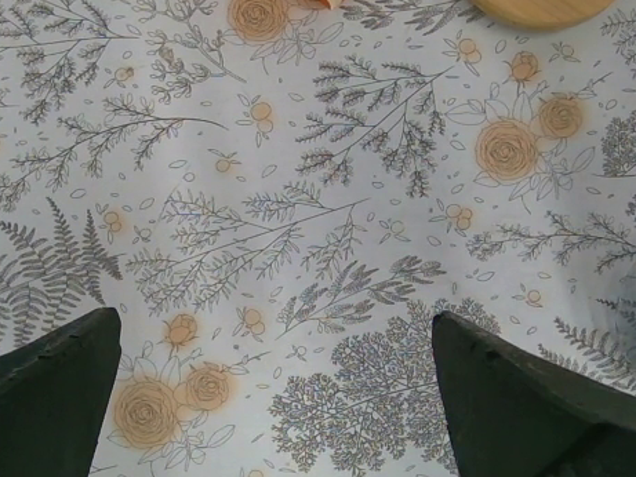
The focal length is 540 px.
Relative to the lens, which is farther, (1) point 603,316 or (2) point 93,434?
(1) point 603,316

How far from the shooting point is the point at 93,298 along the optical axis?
1.080 ft

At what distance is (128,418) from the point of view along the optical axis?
0.323 m

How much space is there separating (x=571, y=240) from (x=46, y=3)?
0.373 metres

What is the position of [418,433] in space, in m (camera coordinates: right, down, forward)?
(0.061, 0.120, 0.331)

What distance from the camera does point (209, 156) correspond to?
1.119ft

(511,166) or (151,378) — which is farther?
(511,166)

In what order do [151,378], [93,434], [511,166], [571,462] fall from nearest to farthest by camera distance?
1. [571,462]
2. [93,434]
3. [151,378]
4. [511,166]

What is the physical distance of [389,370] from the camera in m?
0.334

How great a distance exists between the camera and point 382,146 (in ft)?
1.138

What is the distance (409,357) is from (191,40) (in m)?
0.246

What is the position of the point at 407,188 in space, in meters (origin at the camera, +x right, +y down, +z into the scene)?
(0.056, -0.031, 0.345)

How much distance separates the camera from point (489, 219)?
34.5 cm

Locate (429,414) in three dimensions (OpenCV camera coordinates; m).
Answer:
(0.068, 0.108, 0.332)

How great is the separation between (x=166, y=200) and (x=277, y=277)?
0.283ft

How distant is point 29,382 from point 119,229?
0.838ft

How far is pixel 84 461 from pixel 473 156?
0.294m

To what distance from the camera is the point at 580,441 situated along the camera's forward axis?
7.8 cm

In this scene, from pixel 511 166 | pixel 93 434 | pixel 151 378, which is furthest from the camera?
pixel 511 166

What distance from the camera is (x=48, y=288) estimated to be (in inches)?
12.92

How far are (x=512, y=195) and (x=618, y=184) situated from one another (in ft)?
0.222

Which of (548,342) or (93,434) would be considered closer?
(93,434)

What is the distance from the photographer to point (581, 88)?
0.356 meters
